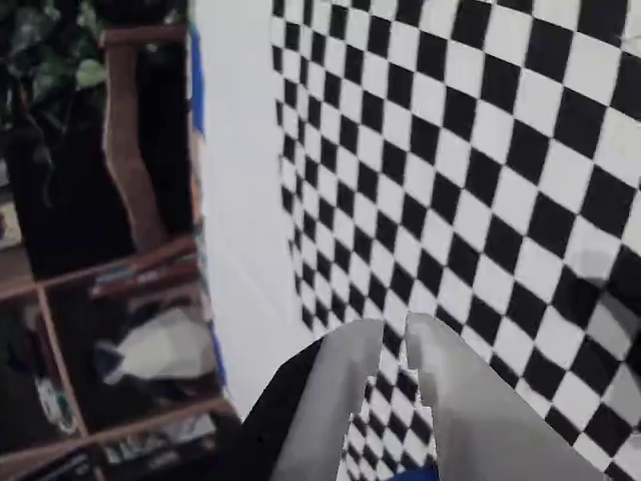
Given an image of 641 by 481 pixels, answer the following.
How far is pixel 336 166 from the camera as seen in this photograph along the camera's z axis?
31.9cm

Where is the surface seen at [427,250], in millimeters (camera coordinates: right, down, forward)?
(32, 6, 261)

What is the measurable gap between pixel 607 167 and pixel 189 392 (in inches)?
53.31

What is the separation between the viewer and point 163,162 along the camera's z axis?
778mm

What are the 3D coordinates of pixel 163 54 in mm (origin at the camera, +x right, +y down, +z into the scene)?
(-348, -322, 869)

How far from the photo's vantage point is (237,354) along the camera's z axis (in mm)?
635

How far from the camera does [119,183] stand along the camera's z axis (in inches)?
29.16

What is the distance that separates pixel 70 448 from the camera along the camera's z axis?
3.386ft

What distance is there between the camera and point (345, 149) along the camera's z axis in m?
0.31

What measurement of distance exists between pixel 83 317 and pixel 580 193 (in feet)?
4.41

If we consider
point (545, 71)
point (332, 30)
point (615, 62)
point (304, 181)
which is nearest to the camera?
point (615, 62)

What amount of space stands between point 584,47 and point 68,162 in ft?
2.96

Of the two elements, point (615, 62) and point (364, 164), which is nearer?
point (615, 62)

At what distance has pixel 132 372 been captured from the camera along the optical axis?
1.24 metres

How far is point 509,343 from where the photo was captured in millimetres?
223

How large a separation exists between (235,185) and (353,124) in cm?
22.7

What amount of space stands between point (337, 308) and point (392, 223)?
10.3cm

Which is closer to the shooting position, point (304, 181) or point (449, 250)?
point (449, 250)

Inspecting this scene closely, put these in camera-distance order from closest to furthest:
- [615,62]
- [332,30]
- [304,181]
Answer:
[615,62], [332,30], [304,181]

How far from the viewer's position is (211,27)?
18.22 inches

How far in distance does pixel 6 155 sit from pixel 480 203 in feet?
2.92

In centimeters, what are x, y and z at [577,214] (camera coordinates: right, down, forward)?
(7.5, -0.7, 17.7)

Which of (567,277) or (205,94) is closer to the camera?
(567,277)
